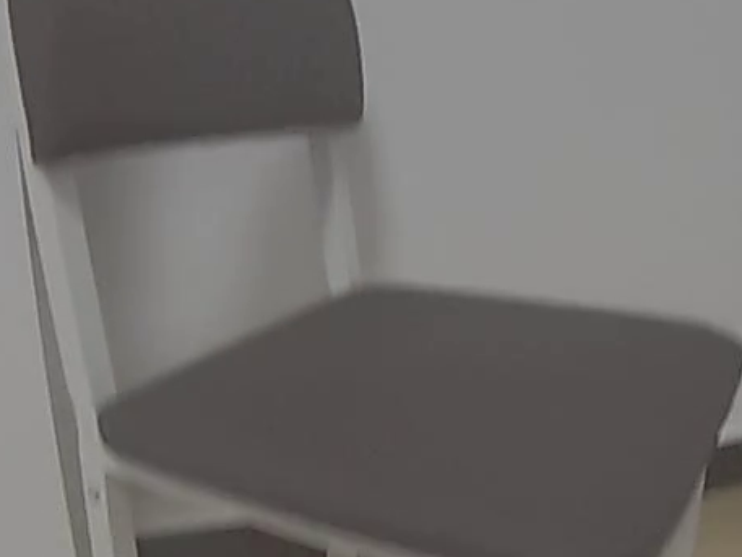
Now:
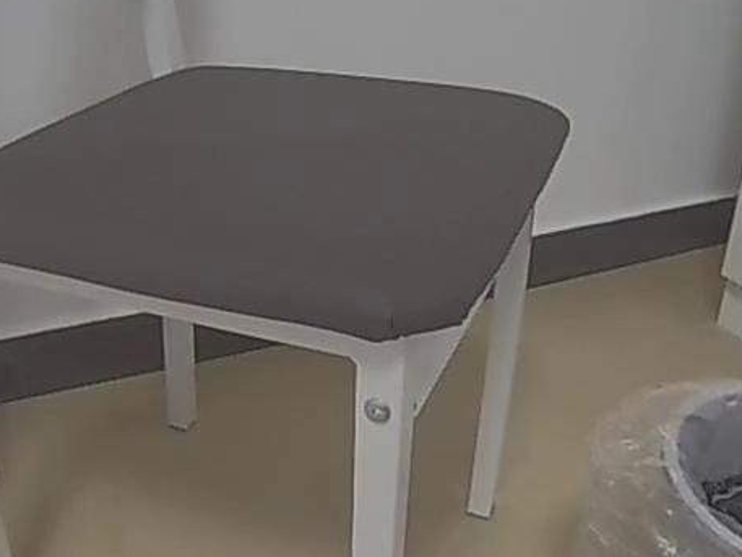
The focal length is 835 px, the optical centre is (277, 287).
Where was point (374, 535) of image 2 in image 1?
out of view
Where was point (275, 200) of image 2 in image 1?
[457, 439]
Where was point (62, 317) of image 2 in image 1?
[229, 516]
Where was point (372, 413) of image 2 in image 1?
out of view
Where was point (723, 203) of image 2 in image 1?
out of view
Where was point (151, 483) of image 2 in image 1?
out of view
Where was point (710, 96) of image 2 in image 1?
out of view
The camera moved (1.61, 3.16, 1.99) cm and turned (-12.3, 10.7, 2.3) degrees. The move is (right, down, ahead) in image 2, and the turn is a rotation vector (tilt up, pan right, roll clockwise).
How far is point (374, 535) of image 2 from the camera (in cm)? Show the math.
Match in image 1: out of view, so can't triangulate
Estimated depth: about 46.7 cm
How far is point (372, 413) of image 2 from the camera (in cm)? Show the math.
Match in image 1: out of view, so can't triangulate
Estimated depth: about 42.9 cm
